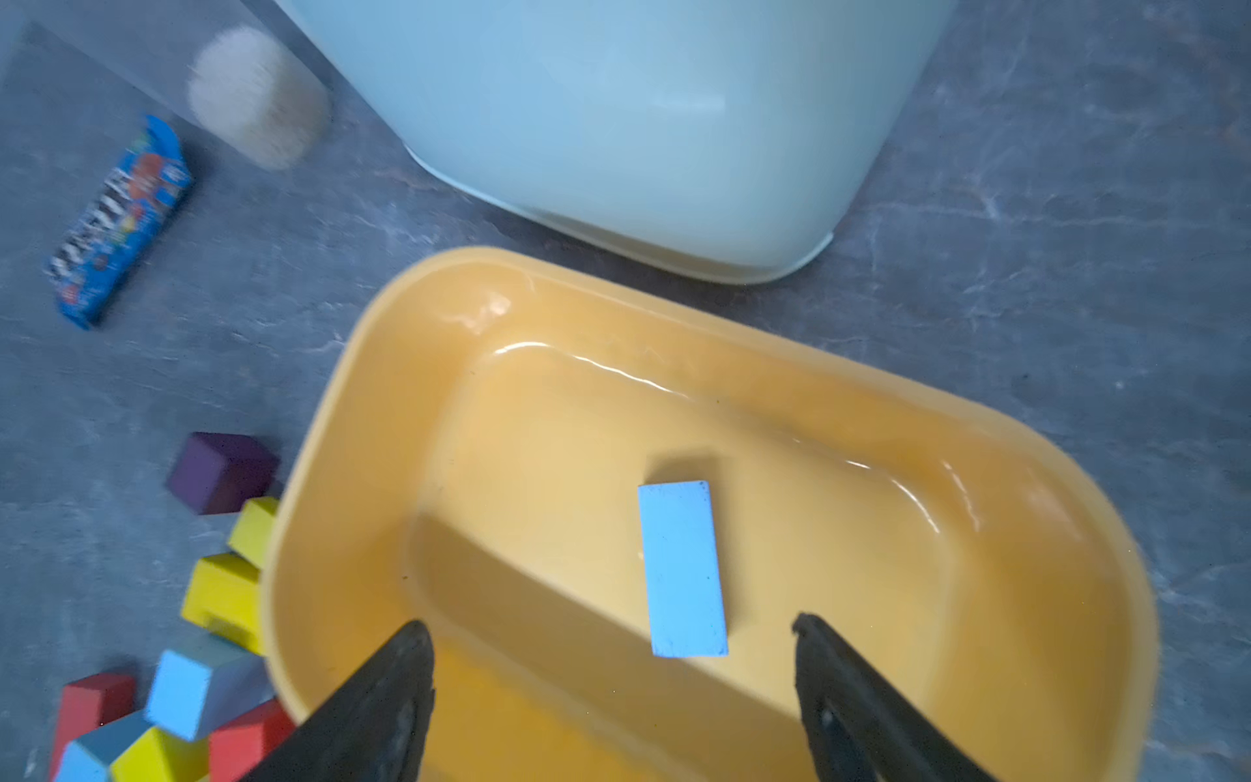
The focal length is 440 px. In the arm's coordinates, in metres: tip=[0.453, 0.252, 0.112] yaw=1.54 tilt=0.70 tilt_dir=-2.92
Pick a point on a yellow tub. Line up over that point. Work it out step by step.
Yellow tub: pixel (528, 389)
Where the gripper would land: (655, 572)
Error right in the image ~ -0.061 m
Error up in the image ~ 0.072 m
Image right, in the arm's axes = (cos(yaw), sin(yaw)) = (cos(1.54), sin(1.54)) = (0.031, 1.000)
Image up, in the arm's axes = (-sin(yaw), cos(yaw)) = (-1.000, 0.031)
Move = error right * image right + error up * image up = -0.061 * (0.031, 1.000) + 0.072 * (-1.000, 0.031) = (-0.074, -0.059) m
Goal = tip + move = (0.453, 0.252) + (-0.074, -0.059) = (0.379, 0.193) m
Distance to move = sqrt((-0.074)**2 + (-0.059)**2) = 0.095 m
Already lined up (within 0.02 m)? 0.095 >= 0.02, so no
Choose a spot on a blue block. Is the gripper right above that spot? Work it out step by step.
Blue block: pixel (675, 506)
Where the gripper would land: (655, 572)
Error right in the image ~ 0.008 m
Error up in the image ~ 0.023 m
Image right, in the arm's axes = (cos(yaw), sin(yaw)) = (cos(1.54), sin(1.54)) = (0.031, 1.000)
Image up, in the arm's axes = (-sin(yaw), cos(yaw)) = (-1.000, 0.031)
Move = error right * image right + error up * image up = 0.008 * (0.031, 1.000) + 0.023 * (-1.000, 0.031) = (-0.023, 0.009) m
Goal = tip + move = (0.453, 0.252) + (-0.023, 0.009) = (0.430, 0.261) m
Distance to move = sqrt((-0.023)**2 + 0.009**2) = 0.025 m
Lined up (within 0.02 m)? 0.025 >= 0.02, so no
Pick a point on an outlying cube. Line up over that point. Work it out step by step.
Outlying cube: pixel (223, 470)
Where the gripper would land: (655, 572)
Error right in the image ~ -0.210 m
Error up in the image ~ 0.036 m
Image right, in the arm's axes = (cos(yaw), sin(yaw)) = (cos(1.54), sin(1.54)) = (0.031, 1.000)
Image up, in the arm's axes = (-sin(yaw), cos(yaw)) = (-1.000, 0.031)
Move = error right * image right + error up * image up = -0.210 * (0.031, 1.000) + 0.036 * (-1.000, 0.031) = (-0.043, -0.209) m
Goal = tip + move = (0.453, 0.252) + (-0.043, -0.209) = (0.410, 0.043) m
Distance to move = sqrt((-0.043)**2 + (-0.209)**2) = 0.213 m
Already lined up (within 0.02 m)? 0.213 >= 0.02, so no
